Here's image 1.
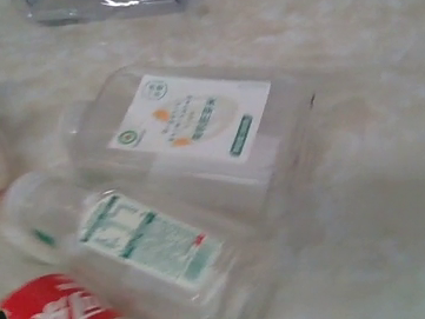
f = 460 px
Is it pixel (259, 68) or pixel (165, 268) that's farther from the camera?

Pixel (259, 68).

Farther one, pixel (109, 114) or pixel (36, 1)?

Pixel (36, 1).

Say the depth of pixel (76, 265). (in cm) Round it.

Roughly 25 cm.

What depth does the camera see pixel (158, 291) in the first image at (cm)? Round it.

Roughly 22 cm.

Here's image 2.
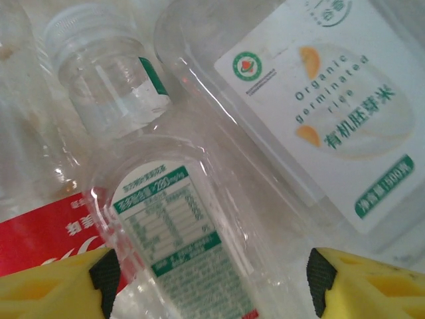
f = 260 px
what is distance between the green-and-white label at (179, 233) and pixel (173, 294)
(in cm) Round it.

Roughly 2 cm.

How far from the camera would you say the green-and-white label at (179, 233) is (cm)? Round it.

Roughly 9 cm.

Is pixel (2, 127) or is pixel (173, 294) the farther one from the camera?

Pixel (2, 127).

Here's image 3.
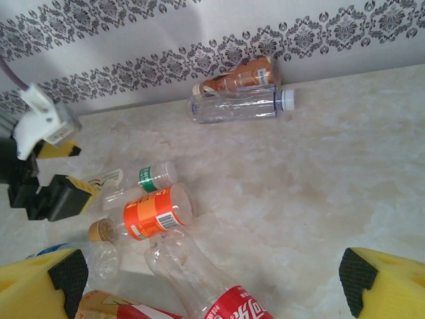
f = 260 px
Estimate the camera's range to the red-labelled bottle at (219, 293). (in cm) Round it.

Roughly 26 cm.

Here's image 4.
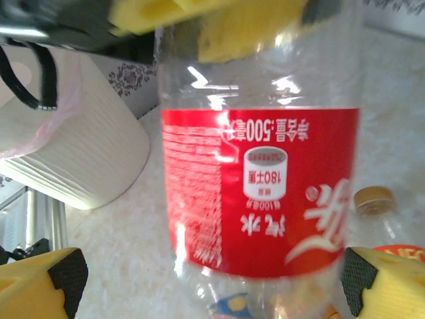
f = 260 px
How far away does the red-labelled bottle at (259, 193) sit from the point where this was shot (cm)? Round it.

Roughly 6 cm.

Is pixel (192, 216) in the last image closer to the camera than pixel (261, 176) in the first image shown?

Yes.

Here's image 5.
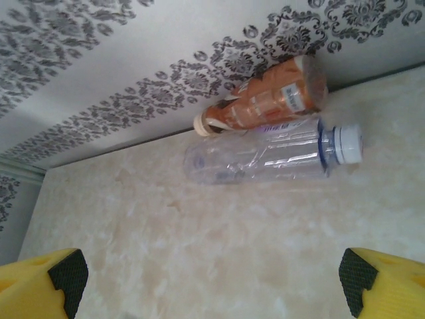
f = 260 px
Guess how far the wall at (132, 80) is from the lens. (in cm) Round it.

Roughly 32 cm.

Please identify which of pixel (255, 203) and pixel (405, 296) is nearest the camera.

Pixel (405, 296).

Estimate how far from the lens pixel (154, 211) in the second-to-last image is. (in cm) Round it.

Roughly 44 cm.

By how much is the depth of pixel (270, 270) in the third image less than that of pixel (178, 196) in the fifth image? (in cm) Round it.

6 cm.

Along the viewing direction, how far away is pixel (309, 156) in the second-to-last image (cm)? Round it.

Roughly 6 cm.

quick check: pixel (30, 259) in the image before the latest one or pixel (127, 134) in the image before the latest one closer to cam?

Pixel (30, 259) in the image before the latest one.

